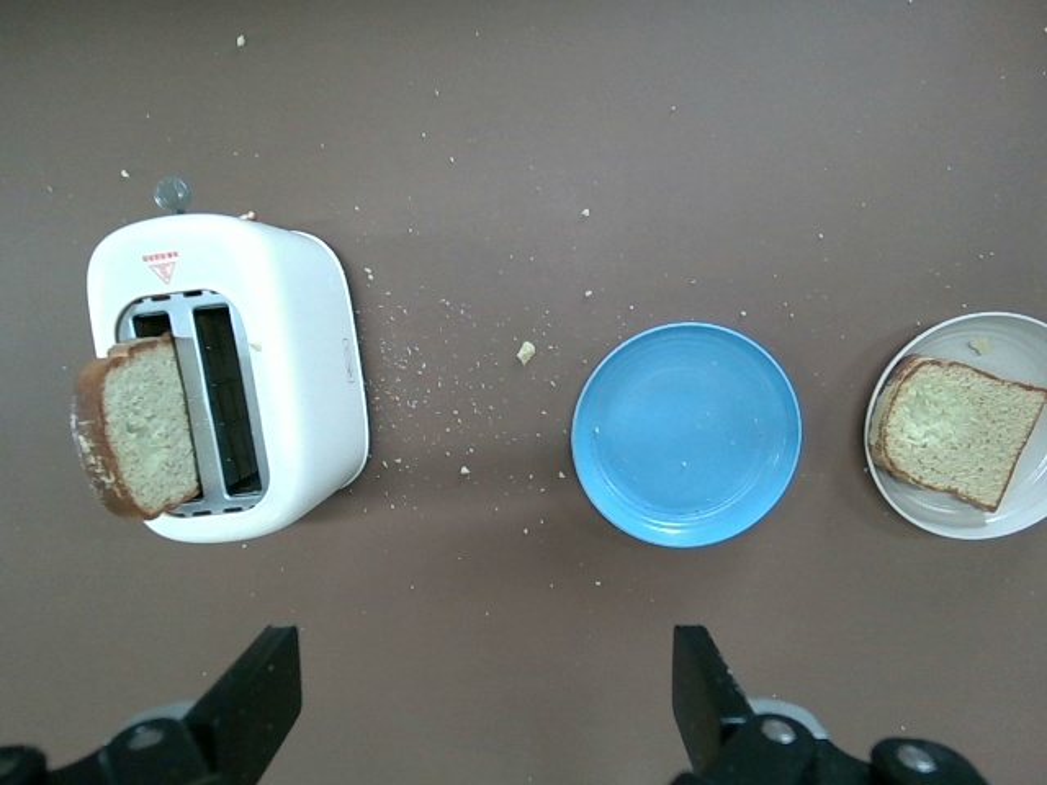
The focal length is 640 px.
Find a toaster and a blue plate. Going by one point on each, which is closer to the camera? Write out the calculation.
Toaster: at (249, 295), depth ≈ 40.6 cm
Blue plate: at (684, 434), depth ≈ 56.3 cm
Depths: 40.6 < 56.3
Closer: toaster
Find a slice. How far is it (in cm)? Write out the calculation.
Position in the image: (133, 437)
Opposite edges: (115, 346), (149, 519)
Span in the image = √((149 − 115)² + (519 − 346)²) = 176 px
Actual span ≈ 10.5 cm
Distance = focal length × actual span ÷ span in the image = 640 × 10.5 ÷ 176 = 38.2 cm
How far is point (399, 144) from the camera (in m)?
0.545
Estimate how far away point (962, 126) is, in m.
0.527
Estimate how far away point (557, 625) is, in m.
0.599
